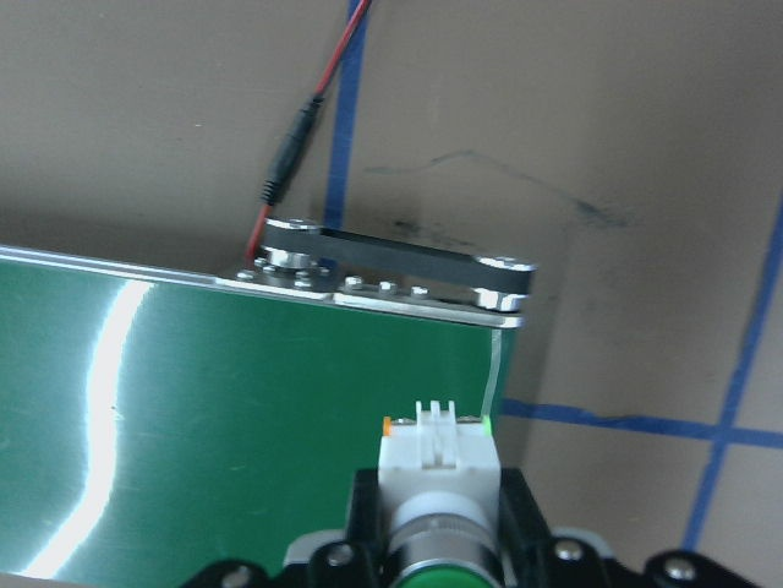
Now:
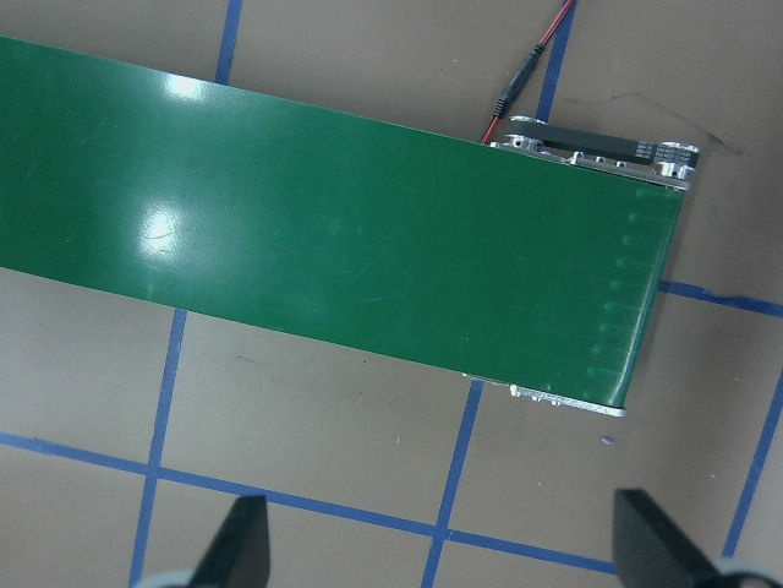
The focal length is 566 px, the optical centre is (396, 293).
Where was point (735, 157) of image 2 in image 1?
[616, 232]
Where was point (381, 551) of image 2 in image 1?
out of view
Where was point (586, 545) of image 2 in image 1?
out of view
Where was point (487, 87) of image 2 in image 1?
[250, 159]
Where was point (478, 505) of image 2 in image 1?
out of view
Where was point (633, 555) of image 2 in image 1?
on the gripper
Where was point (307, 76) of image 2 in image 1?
out of view
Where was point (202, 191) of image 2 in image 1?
out of view
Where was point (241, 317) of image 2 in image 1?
out of view
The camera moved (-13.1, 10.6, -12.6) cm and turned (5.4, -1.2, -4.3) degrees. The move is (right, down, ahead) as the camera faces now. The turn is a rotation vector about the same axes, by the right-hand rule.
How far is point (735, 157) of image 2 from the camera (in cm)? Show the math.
In image 1: (616, 232)
Lens distortion: small
Corrected for the turn = (616, 232) rotated by (-5.4, 1.2, 4.3) degrees = (631, 302)
Disparity in y = 302 - 157 = 145 px
Pixels from centre = 302 - 293 = 9 px
Depth = (focal length * move down - pixels from centre * move ahead) / disparity = (566 * 10.6 - 9 * (-12.6)) / 145 = (5999.6 - (-113.4)) / 145 = 6113 / 145 = 42.2 cm
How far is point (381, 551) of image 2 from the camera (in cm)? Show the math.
In image 1: out of view, so can't triangulate
Depth ≈ 47.2 cm
